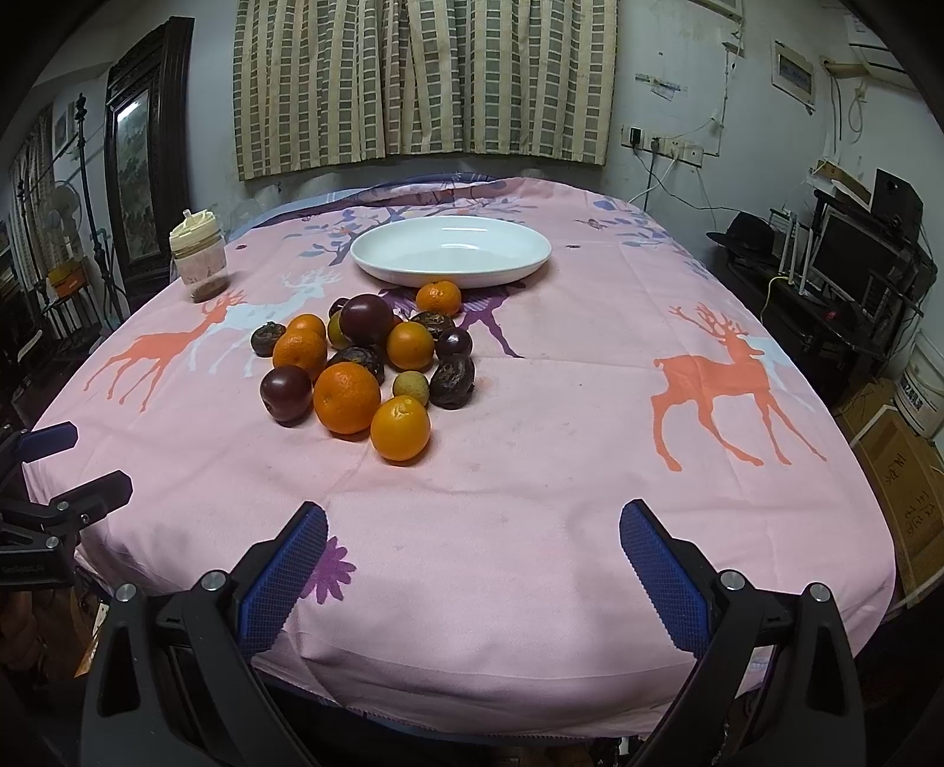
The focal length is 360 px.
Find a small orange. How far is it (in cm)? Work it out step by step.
Location: (346, 390)
Edges: (330, 431), (360, 365)
Size in the image = sqrt((360 - 330)^2 + (431 - 365)^2) = 72 px
Physical size: about 4.5 cm
Depth = focal length * physical size / size in the image = 360 * 4.5 / 72 = 22.5 cm
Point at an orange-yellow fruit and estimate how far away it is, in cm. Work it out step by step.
Location: (411, 347)
Edges: (386, 346), (434, 346)
Size in the image = 434 - 386 = 48 px
Physical size: about 3.7 cm
Depth = focal length * physical size / size in the image = 360 * 3.7 / 48 = 27.8 cm
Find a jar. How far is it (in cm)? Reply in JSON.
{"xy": [198, 249], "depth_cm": 35.9}
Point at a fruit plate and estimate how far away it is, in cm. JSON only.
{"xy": [473, 251], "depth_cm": 48.0}
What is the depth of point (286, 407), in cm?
22.2
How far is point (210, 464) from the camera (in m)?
0.19
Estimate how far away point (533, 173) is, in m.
1.12
